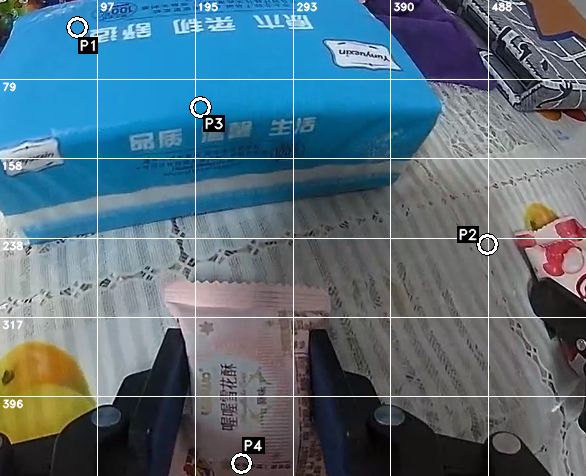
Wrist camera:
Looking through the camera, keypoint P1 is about 4.3 inches away.
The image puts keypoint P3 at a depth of 4.1 inches.
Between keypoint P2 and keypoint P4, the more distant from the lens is keypoint P2.
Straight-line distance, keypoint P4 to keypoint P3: 3.8 inches.
